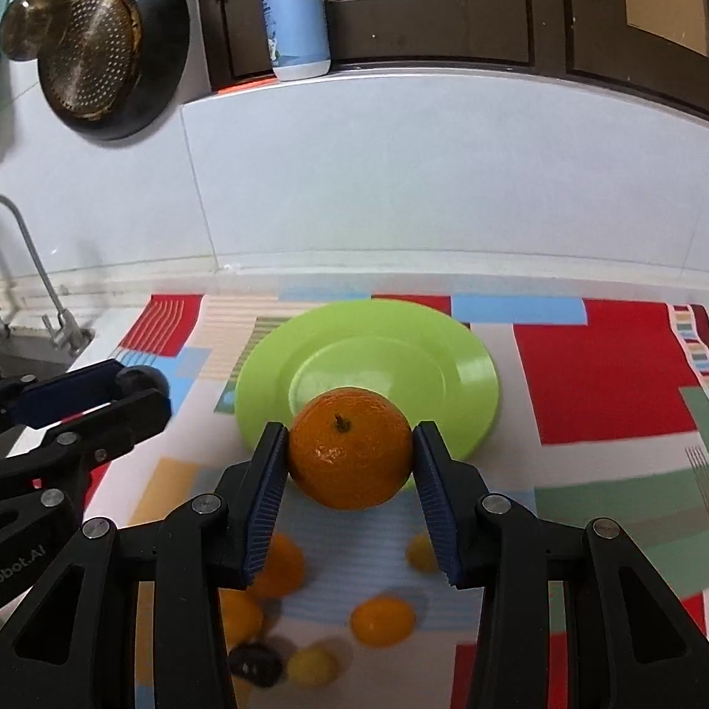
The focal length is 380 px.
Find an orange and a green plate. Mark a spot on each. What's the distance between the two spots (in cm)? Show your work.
Orange: pixel (349, 438), depth ≈ 10.6 cm
Green plate: pixel (411, 354), depth ≈ 35.1 cm
Offset across the image ≈ 5.8 cm
Depth offset = 35.1 - 10.6 = 24.5 cm
Straight-line distance = √(offset across the image² + depth offset²) = √(5.8² + 24.5²) = 25.2 cm
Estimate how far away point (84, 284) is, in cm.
48.3
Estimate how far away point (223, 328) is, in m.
0.418
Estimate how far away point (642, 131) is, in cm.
26.5
